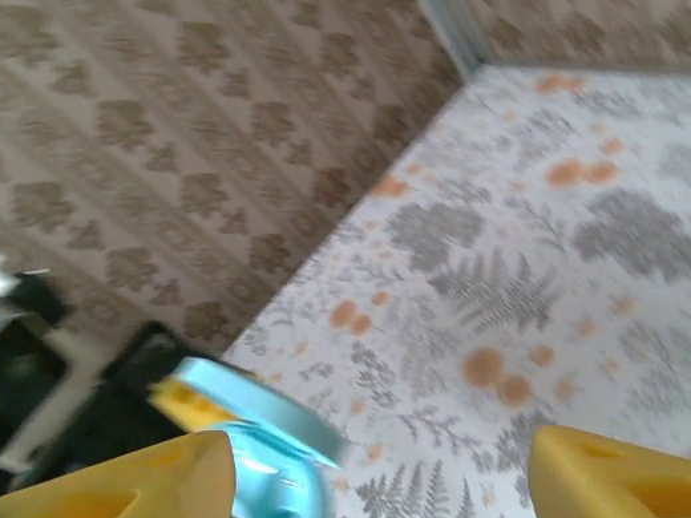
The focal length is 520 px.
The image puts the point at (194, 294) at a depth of 78.6 centimetres.
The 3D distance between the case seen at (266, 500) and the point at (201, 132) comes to 62.5 centimetres.
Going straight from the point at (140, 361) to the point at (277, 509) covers 9.6 centimetres.
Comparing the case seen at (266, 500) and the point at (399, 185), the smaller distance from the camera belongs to the case seen at (266, 500).
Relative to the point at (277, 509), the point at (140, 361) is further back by 6.1 centimetres.
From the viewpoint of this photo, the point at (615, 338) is 41.1 centimetres away.
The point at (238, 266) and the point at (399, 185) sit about 27.4 centimetres from each other.
